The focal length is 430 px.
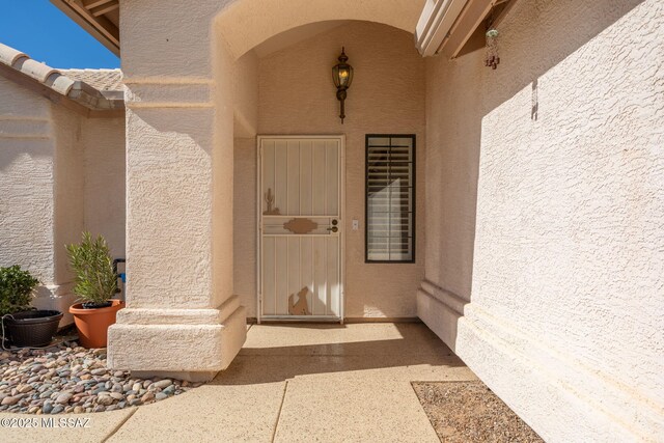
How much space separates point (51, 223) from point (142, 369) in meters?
2.61

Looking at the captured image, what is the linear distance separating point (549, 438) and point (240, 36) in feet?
13.4

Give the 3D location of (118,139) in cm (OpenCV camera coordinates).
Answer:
(-284, -109, 579)

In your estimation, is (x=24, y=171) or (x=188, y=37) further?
(x=24, y=171)

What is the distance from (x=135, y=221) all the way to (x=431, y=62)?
404cm

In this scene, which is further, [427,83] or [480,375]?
[427,83]

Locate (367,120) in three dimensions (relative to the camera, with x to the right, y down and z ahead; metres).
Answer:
(0.49, -1.38, 5.95)

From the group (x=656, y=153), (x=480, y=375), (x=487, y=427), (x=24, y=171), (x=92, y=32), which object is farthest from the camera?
(x=24, y=171)

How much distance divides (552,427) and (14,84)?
6.41 meters

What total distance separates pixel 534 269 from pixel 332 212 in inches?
134

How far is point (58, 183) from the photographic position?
529 centimetres

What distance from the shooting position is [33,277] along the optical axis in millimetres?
5156

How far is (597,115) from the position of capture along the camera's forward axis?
2217 millimetres

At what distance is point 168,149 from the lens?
380cm

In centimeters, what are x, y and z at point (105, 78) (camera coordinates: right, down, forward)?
(-353, -223, 675)

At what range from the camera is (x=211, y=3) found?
3.79m

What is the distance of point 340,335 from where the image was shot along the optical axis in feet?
17.5

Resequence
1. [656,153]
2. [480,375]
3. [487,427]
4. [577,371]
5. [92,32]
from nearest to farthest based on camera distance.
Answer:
[656,153], [577,371], [487,427], [480,375], [92,32]

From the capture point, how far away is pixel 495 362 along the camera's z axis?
10.8ft

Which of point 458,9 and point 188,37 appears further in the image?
point 188,37

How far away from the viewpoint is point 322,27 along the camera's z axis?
5848 mm

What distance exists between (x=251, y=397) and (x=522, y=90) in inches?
123

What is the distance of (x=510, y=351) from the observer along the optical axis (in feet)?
10.2
